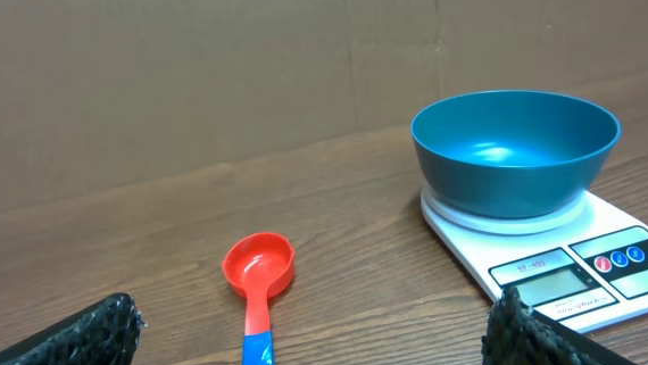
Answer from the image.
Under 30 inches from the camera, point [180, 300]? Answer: Yes.
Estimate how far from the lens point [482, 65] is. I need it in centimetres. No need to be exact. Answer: 62 centimetres.
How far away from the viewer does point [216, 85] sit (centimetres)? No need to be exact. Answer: 56 centimetres.
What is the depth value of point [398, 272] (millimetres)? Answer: 337 millimetres.
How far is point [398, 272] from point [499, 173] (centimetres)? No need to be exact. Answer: 12 centimetres.
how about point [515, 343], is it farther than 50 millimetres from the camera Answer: Yes.
